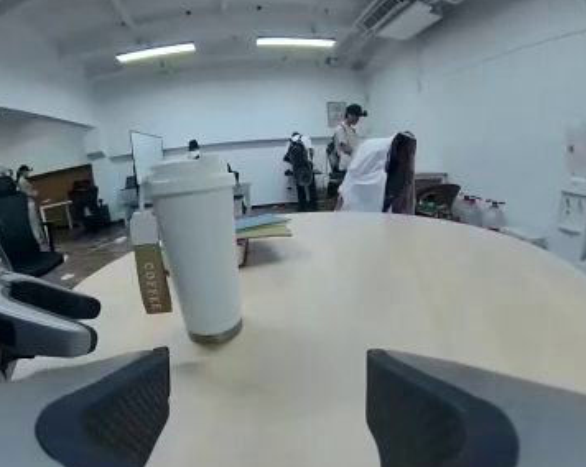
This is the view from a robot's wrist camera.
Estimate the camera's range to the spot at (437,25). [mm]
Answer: I'd say 2736 millimetres.
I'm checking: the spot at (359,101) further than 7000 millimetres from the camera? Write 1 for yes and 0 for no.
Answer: 0
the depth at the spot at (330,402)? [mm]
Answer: Somewhere near 187 millimetres.
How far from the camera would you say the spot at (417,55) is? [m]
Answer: About 3.304 metres from the camera.
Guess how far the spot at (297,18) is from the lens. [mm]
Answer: Depth: 3427 millimetres.
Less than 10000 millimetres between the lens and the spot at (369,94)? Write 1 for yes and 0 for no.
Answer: 1
